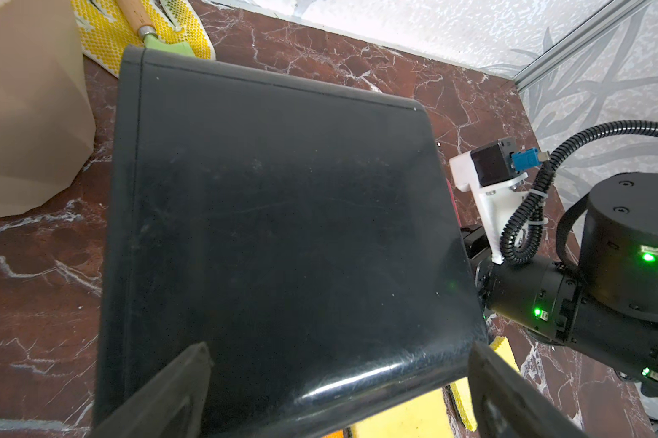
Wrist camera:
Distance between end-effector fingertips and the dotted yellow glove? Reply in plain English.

Around 389 millimeters to the dotted yellow glove.

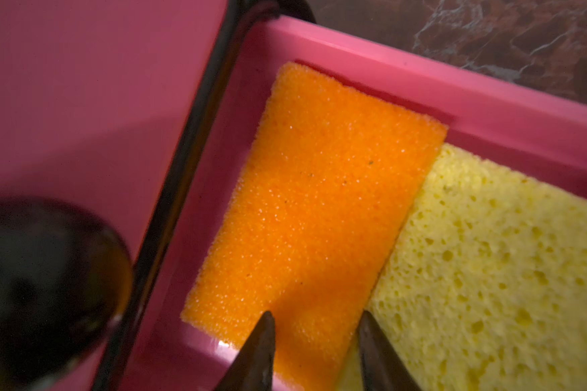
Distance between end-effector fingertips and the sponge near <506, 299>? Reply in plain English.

Around 73 millimeters to the sponge near <506, 299>.

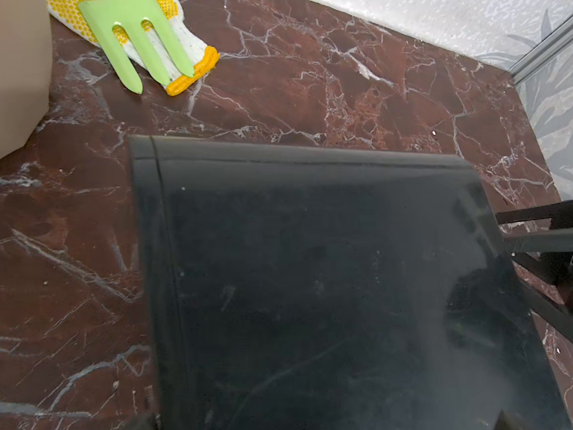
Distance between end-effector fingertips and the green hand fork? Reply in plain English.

Around 387 millimeters to the green hand fork.

